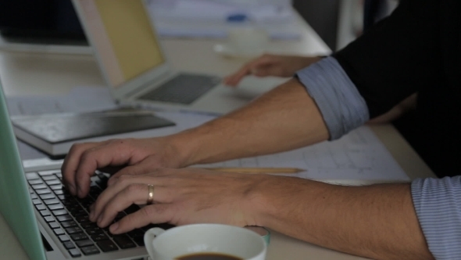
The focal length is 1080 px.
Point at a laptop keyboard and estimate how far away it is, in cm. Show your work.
Location: (77, 216)
Edge pixels: (26, 177), (143, 246)
Span in pixels = √((143 − 26)² + (246 − 177)²) = 136 px
Actual span ≈ 15.7 cm
Depth = focal length × actual span ÷ span in pixels = 1080 × 15.7 ÷ 136 = 124.7 cm
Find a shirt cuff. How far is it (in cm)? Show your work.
Location: (334, 96)
Edge pixels: (314, 63), (354, 128)
Span in pixels = √((354 − 314)² + (128 − 63)²) = 76 px
Actual span ≈ 10.7 cm
Depth = focal length × actual span ÷ span in pixels = 1080 × 10.7 ÷ 76 = 152.1 cm
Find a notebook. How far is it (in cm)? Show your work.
Location: (83, 128)
Edge pixels: (16, 133), (172, 122)
Span in pixels = √((172 − 16)² + (133 − 122)²) = 156 px
Actual span ≈ 23.0 cm
Depth = focal length × actual span ÷ span in pixels = 1080 × 23.0 ÷ 156 = 159.2 cm
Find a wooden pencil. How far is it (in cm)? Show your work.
Location: (257, 170)
Edge pixels: (205, 168), (305, 171)
Span in pixels = √((305 − 205)² + (171 − 168)²) = 100 px
Actual span ≈ 13.2 cm
Depth = focal length × actual span ÷ span in pixels = 1080 × 13.2 ÷ 100 = 142.6 cm
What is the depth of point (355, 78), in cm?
153.7
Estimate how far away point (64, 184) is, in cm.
132.8
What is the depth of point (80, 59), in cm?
209.6
